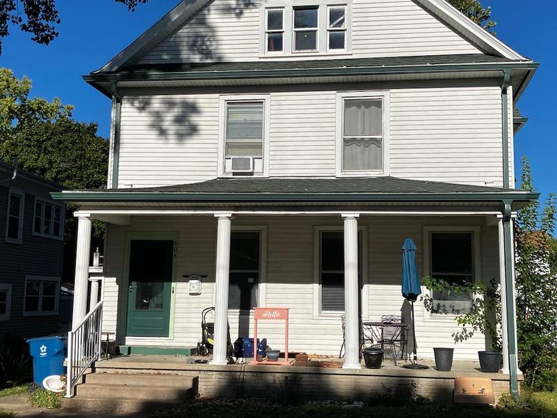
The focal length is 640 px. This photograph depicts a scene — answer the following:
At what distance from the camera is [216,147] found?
13.7m

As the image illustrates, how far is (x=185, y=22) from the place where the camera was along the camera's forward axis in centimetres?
1435

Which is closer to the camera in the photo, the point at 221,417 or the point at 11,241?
the point at 221,417

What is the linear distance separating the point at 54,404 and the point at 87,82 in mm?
6793

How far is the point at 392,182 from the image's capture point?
12.5 metres

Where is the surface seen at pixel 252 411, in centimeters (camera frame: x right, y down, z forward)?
(-41, 318, 1021)

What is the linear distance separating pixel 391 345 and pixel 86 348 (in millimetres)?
5752

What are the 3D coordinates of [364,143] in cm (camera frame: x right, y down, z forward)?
(179, -136, 1334)

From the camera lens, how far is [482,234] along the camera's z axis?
12.9 metres

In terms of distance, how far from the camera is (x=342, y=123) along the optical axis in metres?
13.4

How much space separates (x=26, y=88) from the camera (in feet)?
127

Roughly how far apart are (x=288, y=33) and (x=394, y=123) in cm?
314

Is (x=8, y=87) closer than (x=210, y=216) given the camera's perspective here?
No

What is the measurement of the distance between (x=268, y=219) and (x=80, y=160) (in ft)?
86.8

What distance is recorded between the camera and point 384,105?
13.3 metres

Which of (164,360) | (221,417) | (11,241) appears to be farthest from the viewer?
(11,241)

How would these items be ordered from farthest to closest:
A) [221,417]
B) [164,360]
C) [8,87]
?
[8,87]
[164,360]
[221,417]

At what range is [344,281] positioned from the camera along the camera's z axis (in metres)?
12.3

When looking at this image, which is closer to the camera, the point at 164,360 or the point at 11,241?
the point at 164,360

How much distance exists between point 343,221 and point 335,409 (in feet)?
12.6

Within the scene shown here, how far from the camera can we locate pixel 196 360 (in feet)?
39.7

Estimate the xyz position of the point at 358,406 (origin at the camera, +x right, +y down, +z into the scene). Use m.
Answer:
(1.33, 3.25, 10.66)

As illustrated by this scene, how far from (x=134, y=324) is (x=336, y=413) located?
5.37 meters
